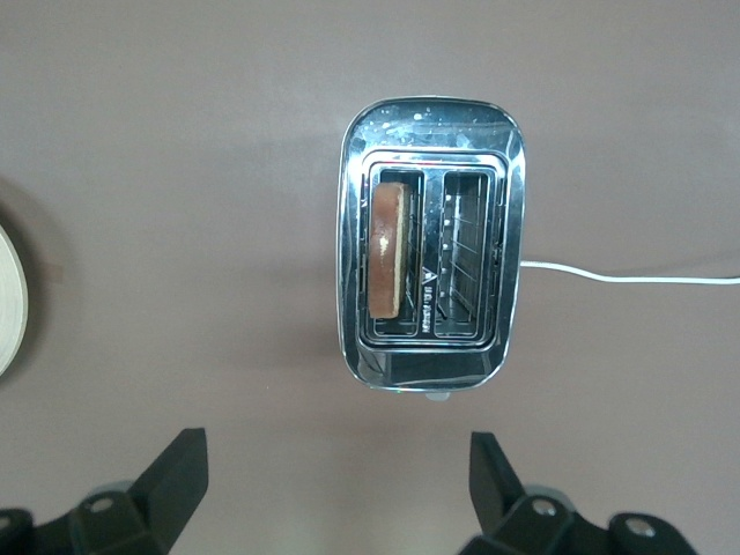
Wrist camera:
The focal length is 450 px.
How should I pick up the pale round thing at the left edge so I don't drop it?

Grip it firmly by its rim

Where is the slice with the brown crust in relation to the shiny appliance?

The slice is in the left slot of the shiny appliance.

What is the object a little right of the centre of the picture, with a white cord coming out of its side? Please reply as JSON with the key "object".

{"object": "toaster"}

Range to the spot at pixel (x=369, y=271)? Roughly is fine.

0.36 metres.

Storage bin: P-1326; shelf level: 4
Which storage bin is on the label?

P-1326

